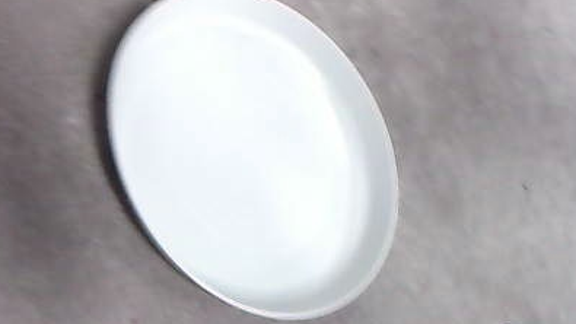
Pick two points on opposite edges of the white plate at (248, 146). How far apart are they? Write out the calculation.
Actual size ≈ 19.0 cm
Opposite edges: (152, 3), (350, 301)
Apparent size = sqrt((350 - 152)^2 + (301 - 3)^2) = 358 px
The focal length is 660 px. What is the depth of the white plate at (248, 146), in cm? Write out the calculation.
Depth = focal length * actual size / apparent size = 660 * 19.0 / 358 = 35.0 cm
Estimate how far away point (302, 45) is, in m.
0.408
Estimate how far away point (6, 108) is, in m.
0.300
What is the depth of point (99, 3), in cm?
34.5
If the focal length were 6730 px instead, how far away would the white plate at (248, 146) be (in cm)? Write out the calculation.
Depth = focal length * actual size / apparent size = 6730 * 19.0 / 358 = 357.2 cm
